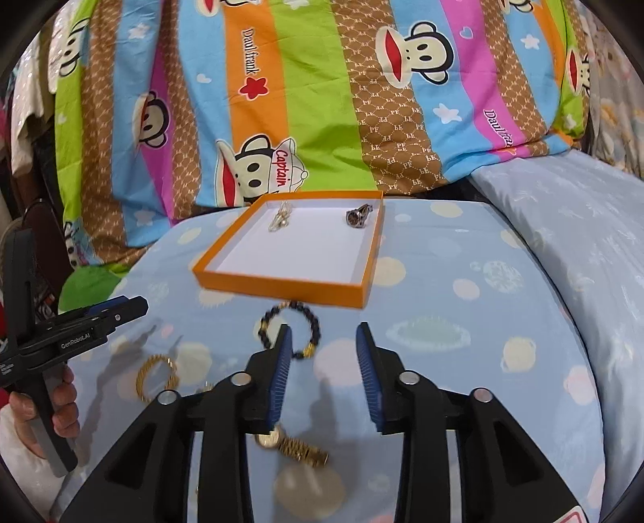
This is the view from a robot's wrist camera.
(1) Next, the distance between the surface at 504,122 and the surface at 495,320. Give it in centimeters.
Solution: Best guess: 51.5 centimeters.
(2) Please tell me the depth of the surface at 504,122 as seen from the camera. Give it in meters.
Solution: The surface at 504,122 sits about 0.391 meters away.
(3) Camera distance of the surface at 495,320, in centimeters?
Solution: I'd say 18.9 centimeters.
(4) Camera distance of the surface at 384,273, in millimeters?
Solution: That's 264 millimeters.
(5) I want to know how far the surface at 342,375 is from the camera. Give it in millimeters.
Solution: Somewhere near 185 millimeters.
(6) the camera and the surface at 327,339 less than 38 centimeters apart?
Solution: yes
